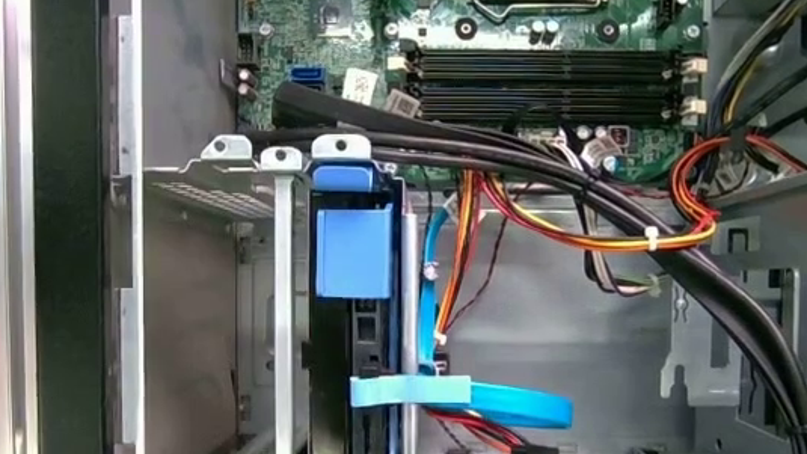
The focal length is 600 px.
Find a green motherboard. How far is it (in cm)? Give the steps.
Position in the image: (303, 12)
Edge pixels: (240, 33), (702, 33)
Apparent size = 702 - 240 = 462 px
True size: about 24.2 cm
Distance from the camera = focal length * true size / apparent size = 600 * 24.2 / 462 = 31.4 cm
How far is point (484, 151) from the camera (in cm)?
25.0
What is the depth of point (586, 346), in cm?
33.6
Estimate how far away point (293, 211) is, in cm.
18.5
